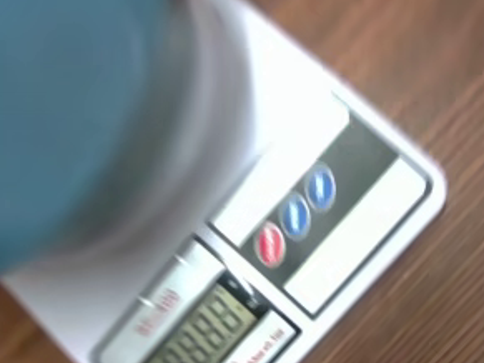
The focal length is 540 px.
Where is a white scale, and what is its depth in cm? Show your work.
Location: (187, 308)
Endpoints: (70, 355), (322, 66)
Apparent span = √((322 - 70)² + (355 - 66)²) = 383 px
Physical span ≈ 15.1 cm
Depth = focal length × physical span / apparent span = 540 × 15.1 / 383 = 21.3 cm
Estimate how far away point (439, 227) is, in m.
0.210
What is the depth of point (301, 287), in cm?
20.5
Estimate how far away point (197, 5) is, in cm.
20.1
